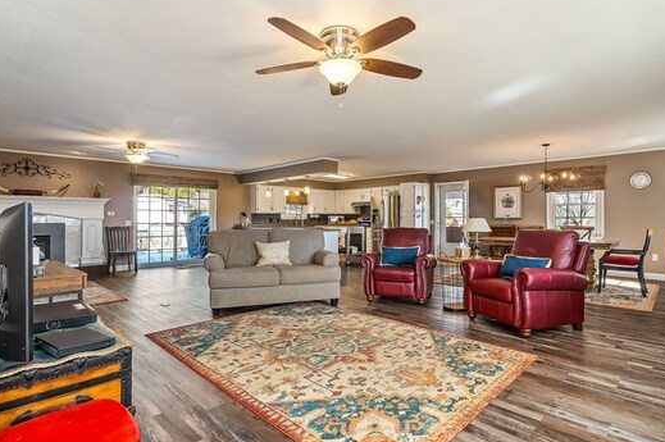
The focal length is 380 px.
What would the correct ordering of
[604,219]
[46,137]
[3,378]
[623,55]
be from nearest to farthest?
[3,378], [623,55], [46,137], [604,219]

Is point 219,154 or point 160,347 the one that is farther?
point 219,154

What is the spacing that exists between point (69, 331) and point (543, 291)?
3573 millimetres

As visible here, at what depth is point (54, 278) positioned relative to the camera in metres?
2.22

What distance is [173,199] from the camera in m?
8.97

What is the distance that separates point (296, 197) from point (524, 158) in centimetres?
576

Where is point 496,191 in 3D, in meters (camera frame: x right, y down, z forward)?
(3.69, -0.65, 8.40)

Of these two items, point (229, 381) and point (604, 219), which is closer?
point (229, 381)

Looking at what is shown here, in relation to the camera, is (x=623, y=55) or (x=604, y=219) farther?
(x=604, y=219)

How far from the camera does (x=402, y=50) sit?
2859 mm

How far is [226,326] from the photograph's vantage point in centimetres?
377

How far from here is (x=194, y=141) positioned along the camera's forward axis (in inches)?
241

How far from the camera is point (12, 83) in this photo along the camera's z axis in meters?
3.61

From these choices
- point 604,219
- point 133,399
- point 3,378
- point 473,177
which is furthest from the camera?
point 473,177

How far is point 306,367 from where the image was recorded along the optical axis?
8.96ft

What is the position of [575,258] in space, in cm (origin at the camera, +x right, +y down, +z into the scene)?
(247, 38, 374)

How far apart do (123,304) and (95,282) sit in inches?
85.2

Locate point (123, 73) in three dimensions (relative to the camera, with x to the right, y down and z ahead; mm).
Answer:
(-1780, -1256, 3352)

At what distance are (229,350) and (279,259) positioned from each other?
6.06ft

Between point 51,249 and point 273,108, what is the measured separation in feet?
18.3

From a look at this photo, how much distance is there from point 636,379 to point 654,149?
5.86 meters

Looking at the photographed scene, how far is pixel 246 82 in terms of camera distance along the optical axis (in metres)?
3.57

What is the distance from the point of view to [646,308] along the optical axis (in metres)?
4.35
